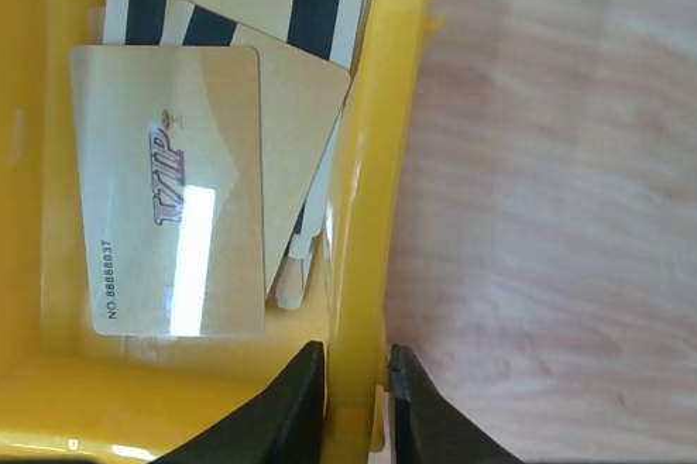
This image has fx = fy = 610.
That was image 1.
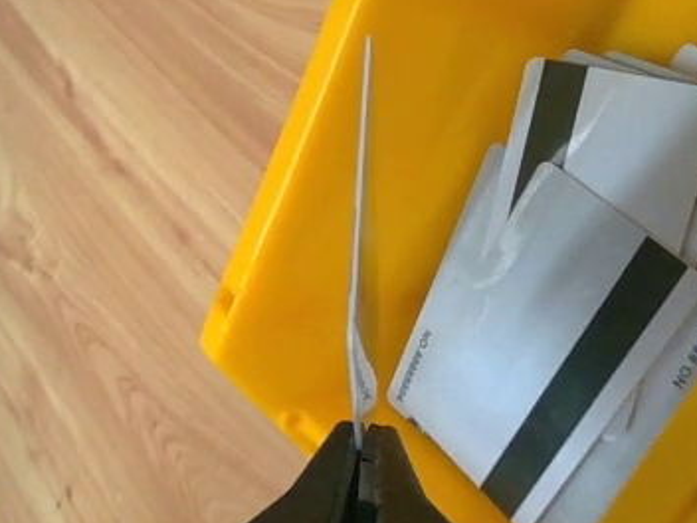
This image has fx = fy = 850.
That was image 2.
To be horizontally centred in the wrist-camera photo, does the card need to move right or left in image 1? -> right
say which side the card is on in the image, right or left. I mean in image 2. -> right
